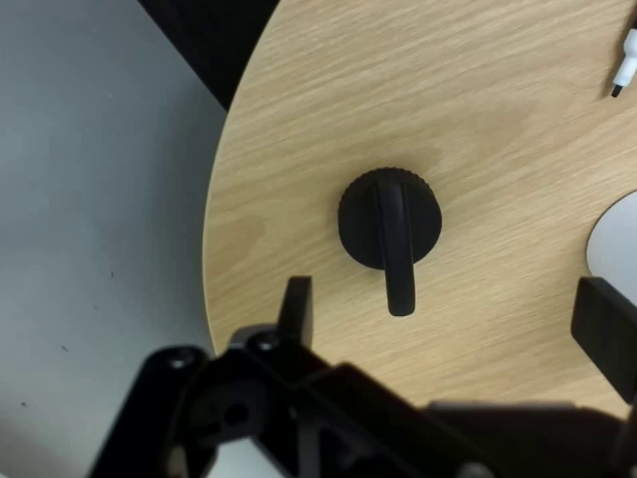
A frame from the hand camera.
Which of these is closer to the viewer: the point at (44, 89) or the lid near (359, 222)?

The lid near (359, 222)

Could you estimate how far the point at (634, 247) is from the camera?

0.298 m

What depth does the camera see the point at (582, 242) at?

0.342 m

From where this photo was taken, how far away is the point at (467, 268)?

0.354 m

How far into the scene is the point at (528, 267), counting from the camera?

0.353 m

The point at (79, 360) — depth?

0.369 m

